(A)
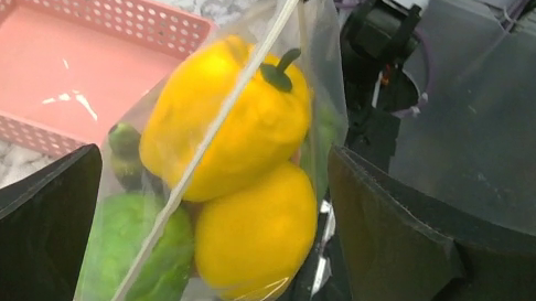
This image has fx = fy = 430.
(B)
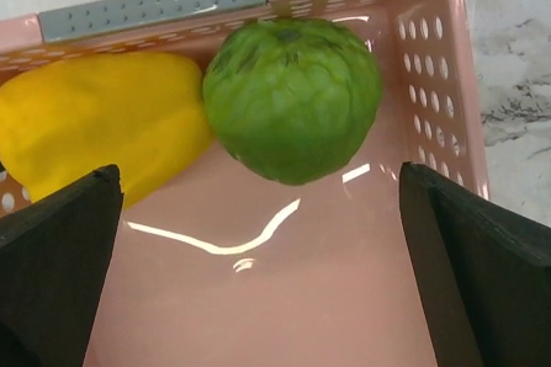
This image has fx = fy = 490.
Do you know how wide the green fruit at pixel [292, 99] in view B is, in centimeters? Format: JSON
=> {"result_cm": 6.9}
